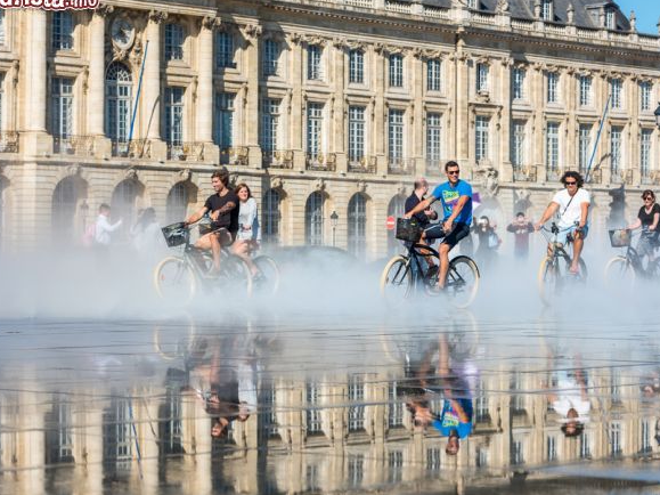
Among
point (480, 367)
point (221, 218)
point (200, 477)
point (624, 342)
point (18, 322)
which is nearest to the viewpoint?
point (200, 477)

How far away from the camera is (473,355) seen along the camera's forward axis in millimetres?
14396

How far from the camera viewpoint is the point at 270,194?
242 ft

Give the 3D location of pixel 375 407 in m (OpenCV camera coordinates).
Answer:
(0.25, 0.88, 10.17)

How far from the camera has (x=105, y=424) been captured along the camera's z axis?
926 centimetres

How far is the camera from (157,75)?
2678 inches

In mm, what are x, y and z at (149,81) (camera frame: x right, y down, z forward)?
(-6545, -6027, 67579)

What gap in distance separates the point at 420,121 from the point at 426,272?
55983 mm

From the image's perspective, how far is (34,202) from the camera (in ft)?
211

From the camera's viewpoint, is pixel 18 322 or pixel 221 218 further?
pixel 221 218

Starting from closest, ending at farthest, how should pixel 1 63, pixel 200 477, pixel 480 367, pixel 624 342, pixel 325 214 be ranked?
1. pixel 200 477
2. pixel 480 367
3. pixel 624 342
4. pixel 1 63
5. pixel 325 214

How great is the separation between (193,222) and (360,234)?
54.1 meters

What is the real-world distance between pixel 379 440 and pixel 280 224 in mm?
65819

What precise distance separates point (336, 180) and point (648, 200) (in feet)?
157

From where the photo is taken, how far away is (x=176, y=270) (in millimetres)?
24807

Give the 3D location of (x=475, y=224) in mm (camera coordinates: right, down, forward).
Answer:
(3034, -486, 38642)

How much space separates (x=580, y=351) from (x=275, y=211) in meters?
59.3

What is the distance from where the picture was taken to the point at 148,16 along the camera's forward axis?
67.9 metres

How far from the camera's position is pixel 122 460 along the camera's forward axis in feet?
26.2

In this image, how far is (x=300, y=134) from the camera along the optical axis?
7462cm

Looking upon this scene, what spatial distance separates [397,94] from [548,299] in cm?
5412

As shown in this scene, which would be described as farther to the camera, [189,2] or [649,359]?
[189,2]

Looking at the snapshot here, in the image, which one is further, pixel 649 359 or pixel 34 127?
pixel 34 127
